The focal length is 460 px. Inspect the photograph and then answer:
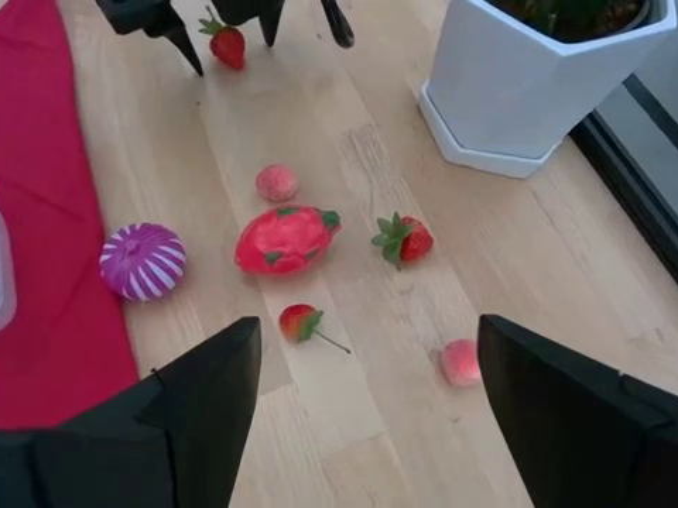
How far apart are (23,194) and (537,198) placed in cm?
41.0

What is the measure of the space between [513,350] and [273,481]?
241 millimetres

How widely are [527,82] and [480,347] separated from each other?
0.237 metres

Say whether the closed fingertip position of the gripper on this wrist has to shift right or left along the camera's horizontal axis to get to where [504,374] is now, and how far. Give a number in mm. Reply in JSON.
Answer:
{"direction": "right", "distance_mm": 26}

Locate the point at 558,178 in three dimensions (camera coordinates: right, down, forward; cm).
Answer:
(18.5, -6.4, 39.1)

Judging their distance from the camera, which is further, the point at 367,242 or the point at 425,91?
the point at 425,91

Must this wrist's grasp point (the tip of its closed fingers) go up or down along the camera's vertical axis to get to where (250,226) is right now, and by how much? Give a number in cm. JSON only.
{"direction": "up", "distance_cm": 3.8}

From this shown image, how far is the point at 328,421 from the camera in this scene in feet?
0.978

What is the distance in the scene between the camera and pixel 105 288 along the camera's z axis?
1.033 ft

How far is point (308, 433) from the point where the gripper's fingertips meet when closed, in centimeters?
21.1

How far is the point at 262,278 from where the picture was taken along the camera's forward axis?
1.101 feet

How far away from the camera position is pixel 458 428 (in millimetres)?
302

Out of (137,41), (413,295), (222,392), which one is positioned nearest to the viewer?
(222,392)

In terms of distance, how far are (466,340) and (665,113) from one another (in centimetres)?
169.6

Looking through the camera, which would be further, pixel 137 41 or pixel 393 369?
pixel 137 41

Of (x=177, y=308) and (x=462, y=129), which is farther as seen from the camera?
(x=462, y=129)

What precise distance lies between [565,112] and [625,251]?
0.424 ft

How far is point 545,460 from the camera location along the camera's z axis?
0.079 meters

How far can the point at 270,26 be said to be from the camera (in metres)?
0.407

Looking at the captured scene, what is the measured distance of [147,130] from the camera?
1.259ft

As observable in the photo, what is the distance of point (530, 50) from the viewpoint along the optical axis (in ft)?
0.880

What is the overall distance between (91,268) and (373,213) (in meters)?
0.214

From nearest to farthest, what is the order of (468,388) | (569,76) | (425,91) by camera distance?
(569,76) < (468,388) < (425,91)

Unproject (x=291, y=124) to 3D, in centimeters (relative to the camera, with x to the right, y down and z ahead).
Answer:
(-4.1, -11.2, 39.6)

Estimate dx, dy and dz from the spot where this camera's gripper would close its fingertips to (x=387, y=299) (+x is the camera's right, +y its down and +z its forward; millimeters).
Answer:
(28, 14, 227)

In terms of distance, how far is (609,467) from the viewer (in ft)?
0.209

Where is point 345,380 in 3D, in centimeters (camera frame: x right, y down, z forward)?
(0.4, 8.6, 31.0)
